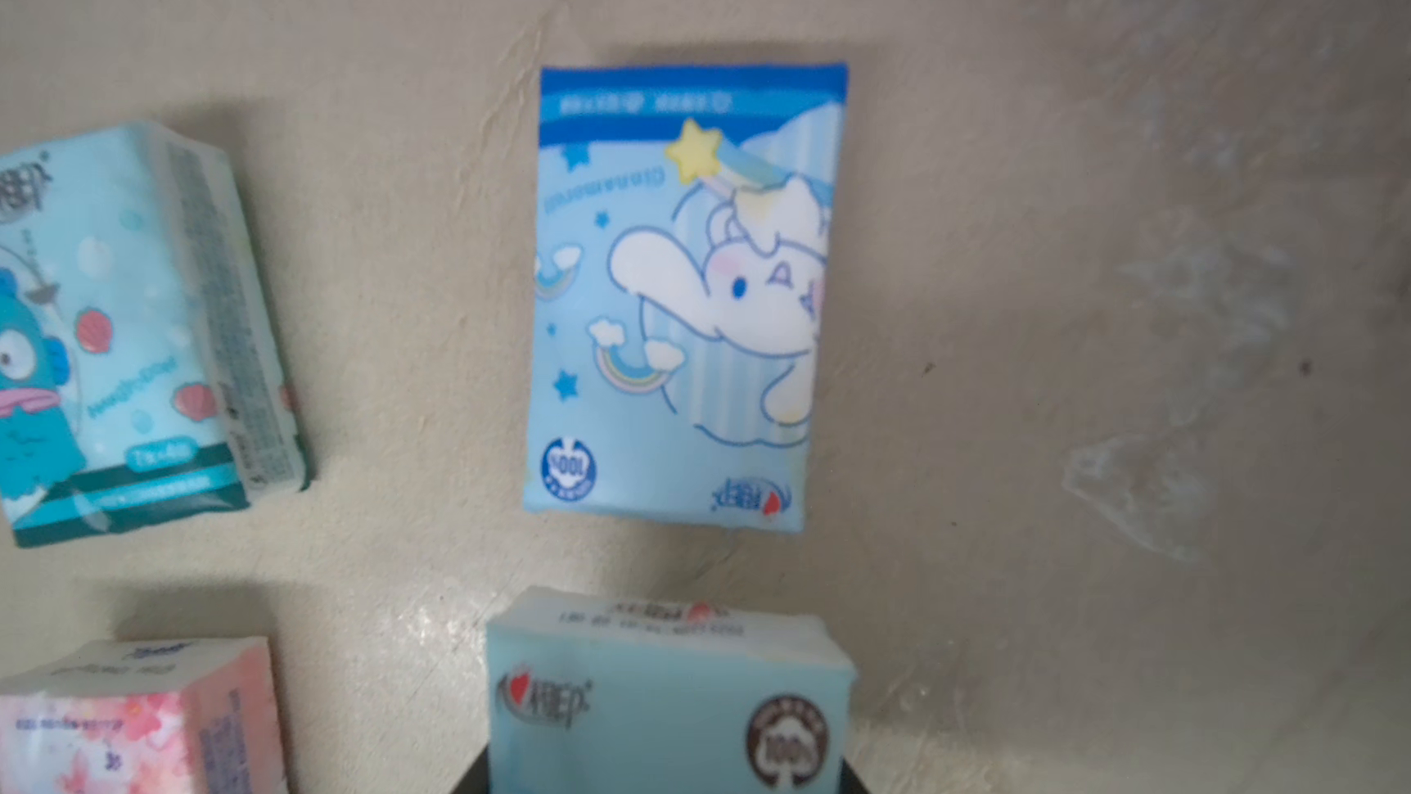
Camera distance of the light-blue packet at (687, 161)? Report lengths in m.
Its depth is about 0.09 m.

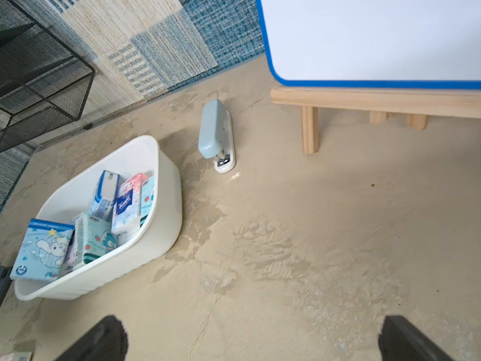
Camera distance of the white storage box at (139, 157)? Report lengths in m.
Its depth is about 0.41 m.

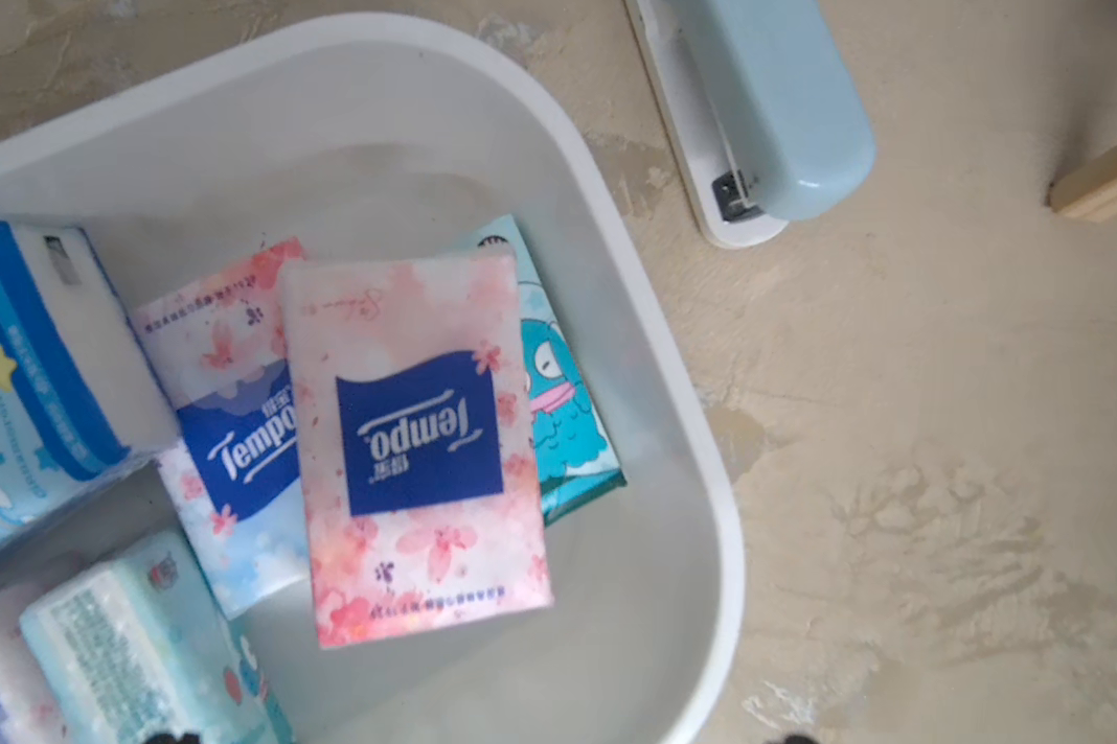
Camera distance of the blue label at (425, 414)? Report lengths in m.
Its depth is about 0.15 m.

